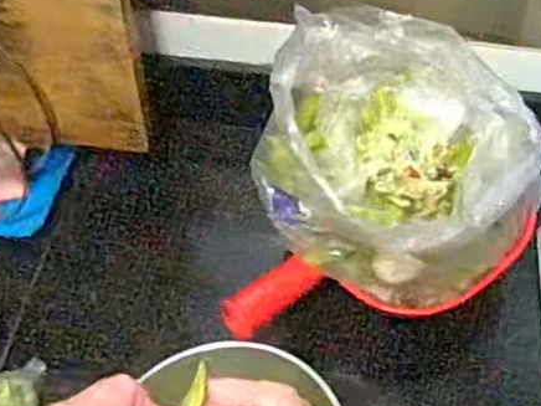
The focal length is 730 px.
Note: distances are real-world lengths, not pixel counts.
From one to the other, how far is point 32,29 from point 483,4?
1.371 feet

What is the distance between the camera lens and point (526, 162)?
1.581 feet

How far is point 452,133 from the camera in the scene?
0.55 m

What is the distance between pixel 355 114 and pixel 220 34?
0.19m

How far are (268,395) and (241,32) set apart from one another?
374 millimetres

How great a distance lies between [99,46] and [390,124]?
0.25 meters

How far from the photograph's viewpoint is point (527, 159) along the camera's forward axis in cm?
48.2

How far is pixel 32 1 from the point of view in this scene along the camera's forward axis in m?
0.60

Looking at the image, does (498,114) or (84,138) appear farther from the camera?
(84,138)

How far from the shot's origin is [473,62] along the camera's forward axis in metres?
0.55

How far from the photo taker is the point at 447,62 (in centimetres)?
56.1

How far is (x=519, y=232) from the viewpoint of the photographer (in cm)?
58.3

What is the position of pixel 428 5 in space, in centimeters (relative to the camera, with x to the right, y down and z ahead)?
(16.1, -20.1, 71.6)

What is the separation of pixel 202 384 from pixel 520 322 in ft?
1.11

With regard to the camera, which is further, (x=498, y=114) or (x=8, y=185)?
(x=8, y=185)

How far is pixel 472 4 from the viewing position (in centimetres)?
71.0

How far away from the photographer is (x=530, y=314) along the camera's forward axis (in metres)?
0.64

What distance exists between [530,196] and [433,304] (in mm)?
120

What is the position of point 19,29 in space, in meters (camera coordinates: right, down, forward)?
(-0.195, -0.140, 0.614)

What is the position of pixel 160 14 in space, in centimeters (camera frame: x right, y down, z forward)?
(-9.5, -16.9, 66.7)
